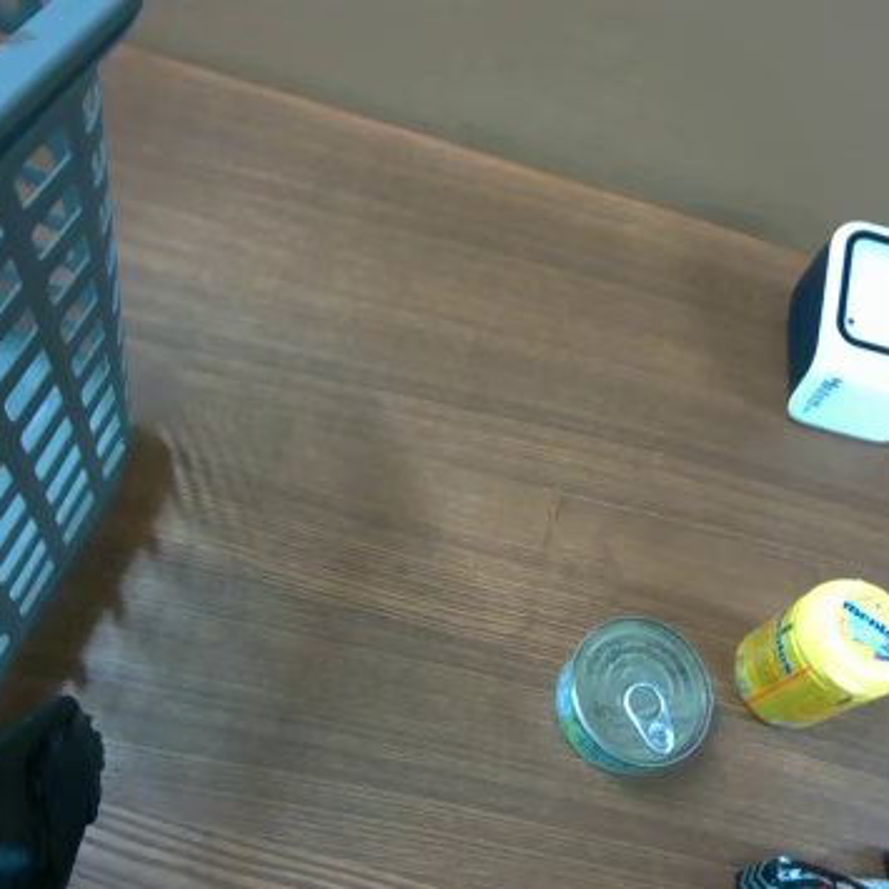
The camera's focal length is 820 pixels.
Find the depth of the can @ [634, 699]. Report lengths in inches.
Depth: 16.0 in.
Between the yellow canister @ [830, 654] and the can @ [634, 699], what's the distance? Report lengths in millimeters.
Straight line: 96 mm.
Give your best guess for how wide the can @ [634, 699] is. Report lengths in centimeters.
My estimate is 7.8 cm.
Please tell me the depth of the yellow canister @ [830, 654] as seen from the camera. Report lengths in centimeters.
The yellow canister @ [830, 654] sits about 37.7 cm away.
